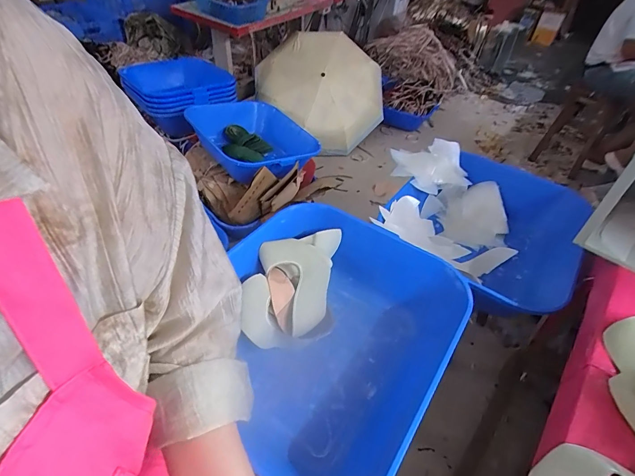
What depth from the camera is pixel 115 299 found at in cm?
21.4

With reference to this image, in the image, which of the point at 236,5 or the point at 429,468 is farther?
the point at 236,5

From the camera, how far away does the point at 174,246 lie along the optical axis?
0.237 m

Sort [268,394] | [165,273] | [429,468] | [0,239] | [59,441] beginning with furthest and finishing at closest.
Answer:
[429,468] → [268,394] → [165,273] → [59,441] → [0,239]

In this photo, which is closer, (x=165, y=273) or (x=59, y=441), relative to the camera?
(x=59, y=441)

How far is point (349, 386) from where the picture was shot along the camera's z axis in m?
0.802

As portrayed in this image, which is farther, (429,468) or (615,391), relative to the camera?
(429,468)

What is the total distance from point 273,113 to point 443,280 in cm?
168.0

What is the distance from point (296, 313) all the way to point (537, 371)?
1.098 m

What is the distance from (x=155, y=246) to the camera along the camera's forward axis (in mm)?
227

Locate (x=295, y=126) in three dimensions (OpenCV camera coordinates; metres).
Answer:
(-0.127, -0.654, 2.107)

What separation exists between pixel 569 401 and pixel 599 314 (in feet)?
0.670

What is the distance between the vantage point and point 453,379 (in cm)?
142.0

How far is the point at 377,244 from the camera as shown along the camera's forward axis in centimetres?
94.7

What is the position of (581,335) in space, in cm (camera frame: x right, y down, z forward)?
(48.7, 18.0, 66.3)

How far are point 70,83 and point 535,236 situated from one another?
1.302m

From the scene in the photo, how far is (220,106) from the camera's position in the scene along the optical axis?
2.244m

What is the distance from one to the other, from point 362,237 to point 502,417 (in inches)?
36.16

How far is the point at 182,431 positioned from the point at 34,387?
12.7cm

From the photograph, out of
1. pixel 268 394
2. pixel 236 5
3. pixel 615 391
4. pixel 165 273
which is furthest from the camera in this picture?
pixel 236 5

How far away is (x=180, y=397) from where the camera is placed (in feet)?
0.932

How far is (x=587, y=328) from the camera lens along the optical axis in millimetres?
671

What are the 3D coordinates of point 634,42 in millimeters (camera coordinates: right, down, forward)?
(1485, -916, 1682)
